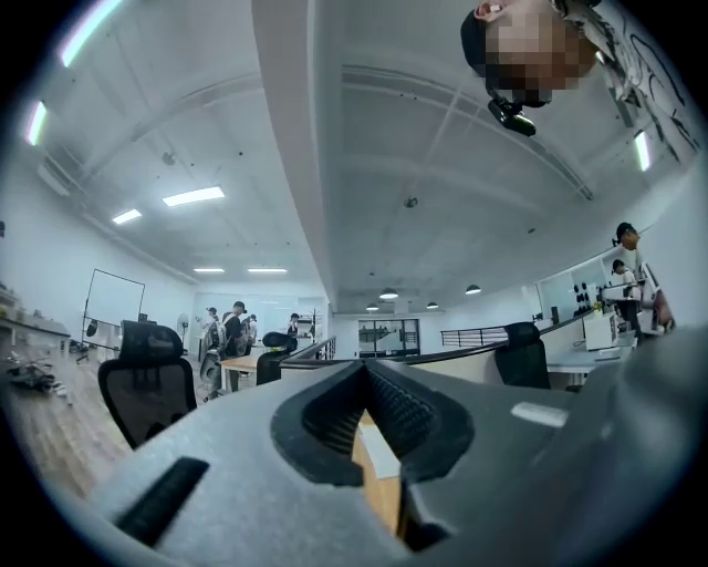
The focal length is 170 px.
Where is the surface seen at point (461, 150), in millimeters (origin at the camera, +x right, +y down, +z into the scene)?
(1522, -1956, 1899)

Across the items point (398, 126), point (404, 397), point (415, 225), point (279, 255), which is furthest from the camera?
point (279, 255)

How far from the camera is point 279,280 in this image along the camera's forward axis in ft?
17.432

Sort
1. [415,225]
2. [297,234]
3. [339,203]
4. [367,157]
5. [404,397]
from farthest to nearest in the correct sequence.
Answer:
[297,234] → [415,225] → [339,203] → [367,157] → [404,397]

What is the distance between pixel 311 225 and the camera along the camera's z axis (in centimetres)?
152.7

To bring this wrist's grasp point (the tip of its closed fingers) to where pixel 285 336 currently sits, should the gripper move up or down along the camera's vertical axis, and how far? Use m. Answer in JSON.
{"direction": "down", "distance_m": 0.419}

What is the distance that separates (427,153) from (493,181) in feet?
4.815

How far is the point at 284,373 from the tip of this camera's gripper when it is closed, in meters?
0.892

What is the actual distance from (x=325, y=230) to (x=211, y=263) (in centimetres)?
578.7

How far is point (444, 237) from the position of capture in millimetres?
3999

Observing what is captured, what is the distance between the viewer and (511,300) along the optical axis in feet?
14.838

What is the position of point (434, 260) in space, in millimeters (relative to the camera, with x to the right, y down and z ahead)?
(2363, -615, 5088)

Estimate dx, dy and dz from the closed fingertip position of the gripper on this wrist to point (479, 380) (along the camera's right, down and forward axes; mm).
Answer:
(783, 617, 762)

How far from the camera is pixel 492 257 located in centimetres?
471.9

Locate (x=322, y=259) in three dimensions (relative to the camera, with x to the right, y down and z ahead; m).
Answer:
(-0.530, -0.283, 2.278)

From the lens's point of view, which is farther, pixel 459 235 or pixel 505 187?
pixel 459 235

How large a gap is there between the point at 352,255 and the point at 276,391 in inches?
185.35

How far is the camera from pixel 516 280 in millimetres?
4445

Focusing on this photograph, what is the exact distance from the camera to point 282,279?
5.339m

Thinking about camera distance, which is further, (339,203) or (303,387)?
(339,203)

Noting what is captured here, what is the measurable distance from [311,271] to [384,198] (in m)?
3.598

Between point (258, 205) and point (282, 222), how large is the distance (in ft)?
2.369

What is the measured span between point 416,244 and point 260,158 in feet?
12.808

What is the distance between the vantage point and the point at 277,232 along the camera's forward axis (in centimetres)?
397.2

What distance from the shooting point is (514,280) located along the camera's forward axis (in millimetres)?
4462

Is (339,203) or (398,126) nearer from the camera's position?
(398,126)

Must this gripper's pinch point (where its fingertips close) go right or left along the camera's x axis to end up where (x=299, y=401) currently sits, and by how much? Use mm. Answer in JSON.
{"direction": "left", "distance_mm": 35}
